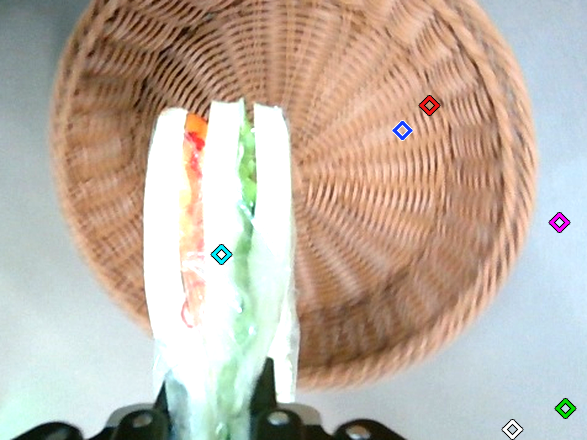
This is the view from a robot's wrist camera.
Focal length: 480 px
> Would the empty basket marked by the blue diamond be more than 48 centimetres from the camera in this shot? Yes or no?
no
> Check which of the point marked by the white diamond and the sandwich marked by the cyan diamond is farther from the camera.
point marked by the white diamond
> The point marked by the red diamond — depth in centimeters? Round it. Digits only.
29
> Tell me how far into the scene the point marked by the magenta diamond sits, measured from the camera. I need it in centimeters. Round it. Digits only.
32
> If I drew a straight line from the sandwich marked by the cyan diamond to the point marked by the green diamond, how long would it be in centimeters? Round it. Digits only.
36
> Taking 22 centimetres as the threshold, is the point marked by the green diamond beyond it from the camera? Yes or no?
yes
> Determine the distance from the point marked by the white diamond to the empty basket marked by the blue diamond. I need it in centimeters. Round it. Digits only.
27
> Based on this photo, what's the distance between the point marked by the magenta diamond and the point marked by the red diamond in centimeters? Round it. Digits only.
12
